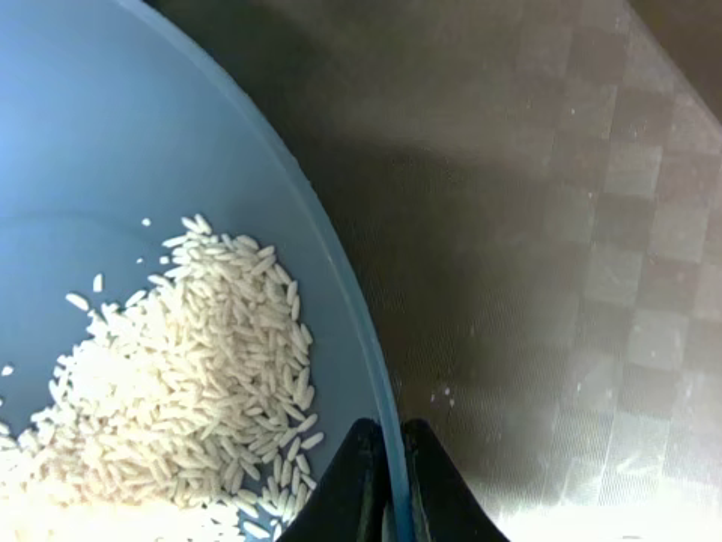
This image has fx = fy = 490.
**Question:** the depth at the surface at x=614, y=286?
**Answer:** about 110 mm

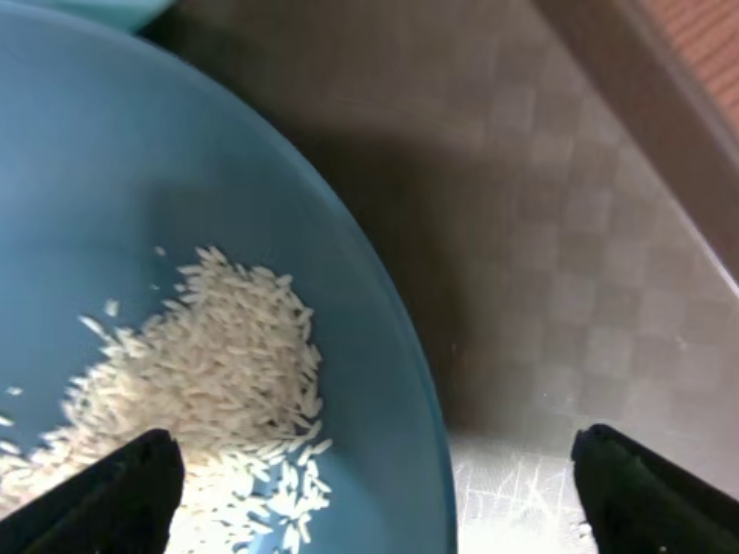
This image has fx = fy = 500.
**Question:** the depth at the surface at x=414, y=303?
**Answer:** about 140 mm

